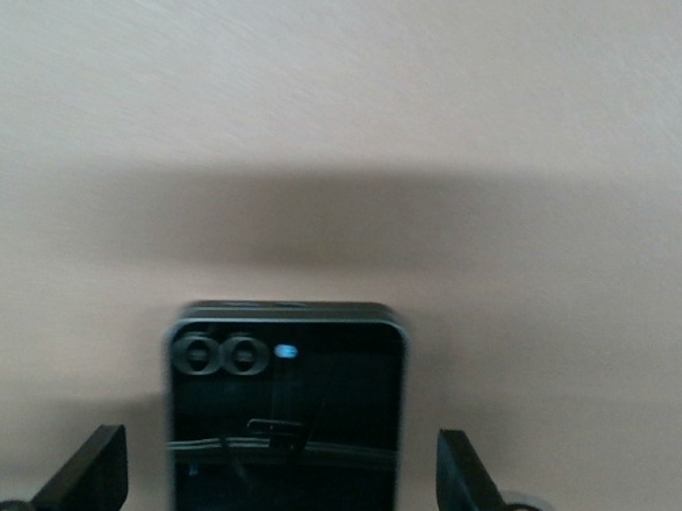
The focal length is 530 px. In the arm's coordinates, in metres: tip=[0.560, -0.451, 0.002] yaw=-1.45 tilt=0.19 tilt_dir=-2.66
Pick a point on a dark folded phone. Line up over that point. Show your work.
Dark folded phone: pixel (284, 446)
Where the gripper would land: (283, 440)
Offset right in the picture: about 0.000 m
Offset up in the picture: about 0.004 m
Picture right, in the arm's axes = (cos(yaw), sin(yaw)) = (cos(-1.45), sin(-1.45)) = (0.121, -0.993)
Picture up, in the arm's axes = (-sin(yaw), cos(yaw)) = (0.993, 0.121)
Move = offset right * picture right + offset up * picture up = 0.000 * (0.121, -0.993) + 0.004 * (0.993, 0.121) = (0.004, 0.000) m
New position = tip + move = (0.560, -0.451) + (0.004, 0.000) = (0.564, -0.451) m
Distance to move = sqrt(0.004^2 + 0.000^2) = 0.004 m
Lined up to begin with (within 0.02 m)? 0.004 < 0.02, so yes
